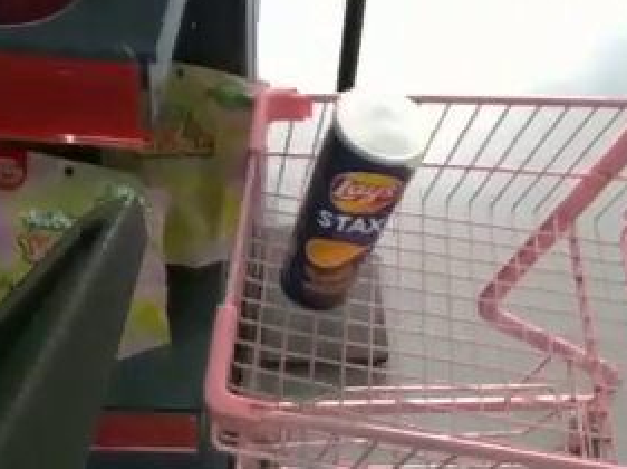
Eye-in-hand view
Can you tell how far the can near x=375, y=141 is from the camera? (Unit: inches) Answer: 19.1 inches.
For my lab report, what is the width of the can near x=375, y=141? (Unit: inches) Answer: 2.5 inches.
